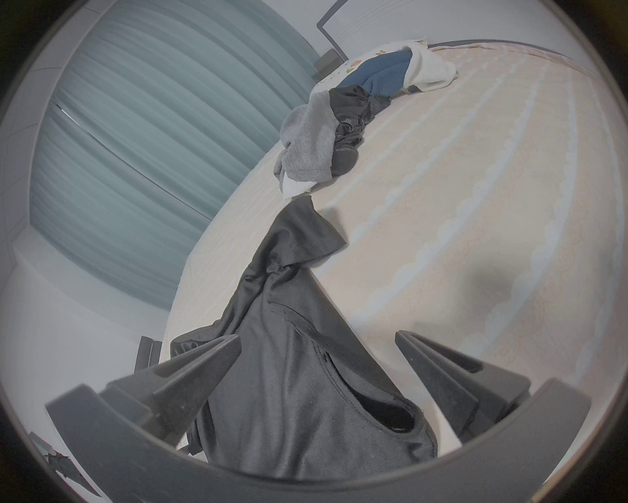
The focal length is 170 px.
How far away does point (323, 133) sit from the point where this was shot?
9.8in from the camera.
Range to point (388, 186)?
Roughly 7.6in.
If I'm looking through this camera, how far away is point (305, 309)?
Estimated at 6.7in.
